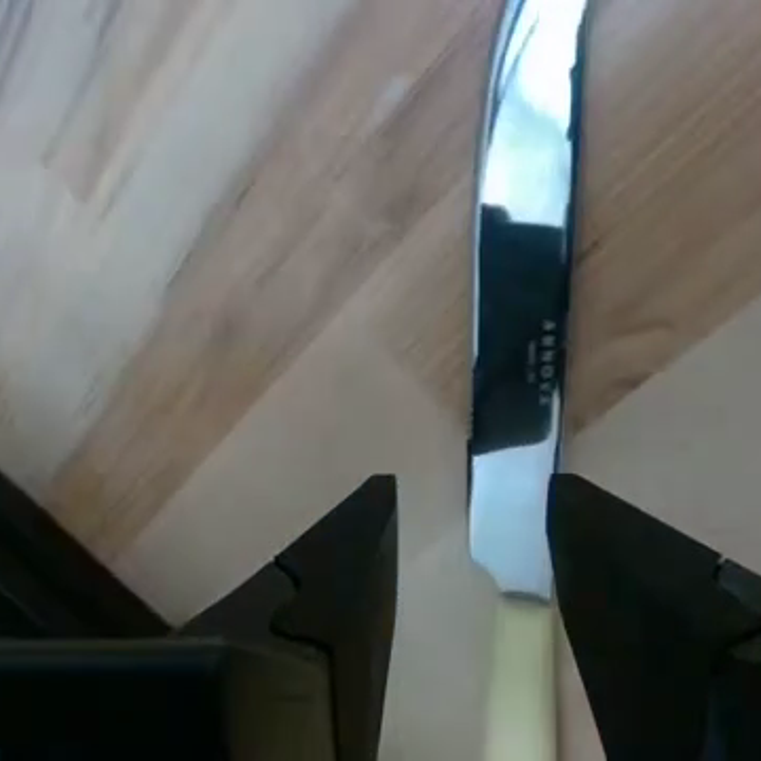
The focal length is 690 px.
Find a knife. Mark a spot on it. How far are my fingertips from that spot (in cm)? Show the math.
Where the fingertips would meet: pixel (473, 507), depth ≈ 11.0 cm
Knife: pixel (527, 146), depth ≈ 10.2 cm
Forward = object depth - fingertip depth = 10.2 - 11.0 = -0.8 cm
Right of the fingertips ≈ 0.7 cm
Down from the fingertips ≈ -5.5 cm
Total distance = sqrt(forward^2 + right^2 + down^2) = sqrt((-0.8)^2 + 0.7^2 + (-5.5)^2) = 5.6 cm
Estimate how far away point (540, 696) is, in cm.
14.0
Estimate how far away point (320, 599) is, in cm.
6.6
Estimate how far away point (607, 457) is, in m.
0.118
